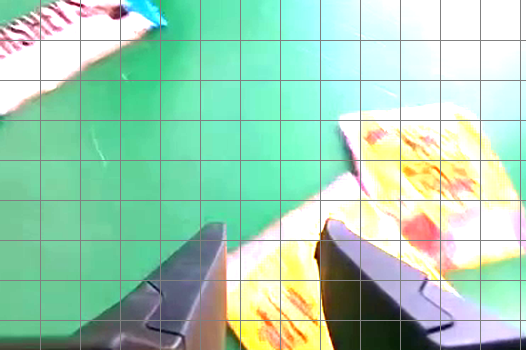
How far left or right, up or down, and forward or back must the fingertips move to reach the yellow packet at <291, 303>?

Right: 0.9 cm / down: 5.0 cm / forward: 4.2 cm

